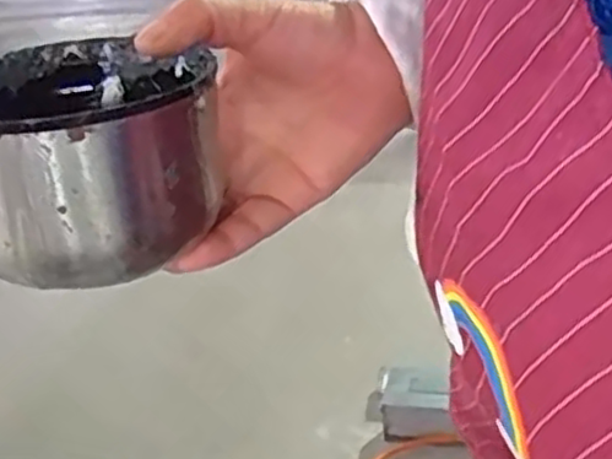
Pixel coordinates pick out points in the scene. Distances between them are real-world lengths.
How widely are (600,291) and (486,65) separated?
0.244 feet

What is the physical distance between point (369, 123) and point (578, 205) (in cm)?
16.8

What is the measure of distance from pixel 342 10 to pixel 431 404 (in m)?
1.536

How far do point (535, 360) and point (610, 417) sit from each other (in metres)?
0.026

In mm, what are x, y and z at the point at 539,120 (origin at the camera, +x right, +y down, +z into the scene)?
(58, -27, 203)

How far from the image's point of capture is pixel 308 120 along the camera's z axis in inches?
13.68

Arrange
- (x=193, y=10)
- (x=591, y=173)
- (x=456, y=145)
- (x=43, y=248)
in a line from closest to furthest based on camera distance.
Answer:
(x=591, y=173)
(x=456, y=145)
(x=43, y=248)
(x=193, y=10)

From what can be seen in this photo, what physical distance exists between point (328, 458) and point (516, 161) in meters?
1.692

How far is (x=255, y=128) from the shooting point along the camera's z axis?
0.353 metres

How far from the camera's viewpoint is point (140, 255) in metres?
0.275

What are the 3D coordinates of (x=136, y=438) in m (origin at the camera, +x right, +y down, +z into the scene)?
(-0.423, 0.522, 2.033)

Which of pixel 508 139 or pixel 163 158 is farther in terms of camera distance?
pixel 163 158

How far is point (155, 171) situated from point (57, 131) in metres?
0.035

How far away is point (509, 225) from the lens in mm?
209

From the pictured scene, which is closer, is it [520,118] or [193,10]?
[520,118]

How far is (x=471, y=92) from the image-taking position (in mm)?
229

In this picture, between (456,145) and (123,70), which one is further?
(123,70)

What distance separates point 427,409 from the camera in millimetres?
1773

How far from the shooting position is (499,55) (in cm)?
21.7

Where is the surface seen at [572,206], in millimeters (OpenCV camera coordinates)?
(61, -5, 188)

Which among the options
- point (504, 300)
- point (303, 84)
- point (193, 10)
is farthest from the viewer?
point (303, 84)

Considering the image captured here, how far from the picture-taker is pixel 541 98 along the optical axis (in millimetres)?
204

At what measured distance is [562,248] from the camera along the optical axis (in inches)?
7.58
